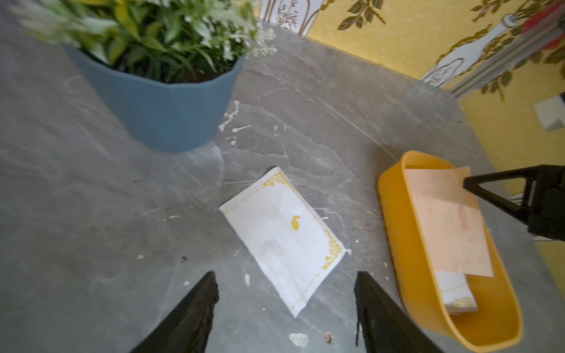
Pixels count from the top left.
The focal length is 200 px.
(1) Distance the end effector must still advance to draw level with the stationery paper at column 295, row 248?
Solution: Around 0.114 m to go.
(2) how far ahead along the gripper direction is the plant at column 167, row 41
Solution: 0.078 m in the pointing direction.
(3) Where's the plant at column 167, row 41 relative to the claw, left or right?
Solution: For the plant at column 167, row 41, it's left.
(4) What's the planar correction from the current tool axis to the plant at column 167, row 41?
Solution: To center the plant at column 167, row 41 on the tool axis, the gripper moves 0.071 m to the left and 0.100 m up.
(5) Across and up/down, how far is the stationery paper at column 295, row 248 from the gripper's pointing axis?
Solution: It's 0.014 m to the right and 0.101 m down in the gripper's frame.
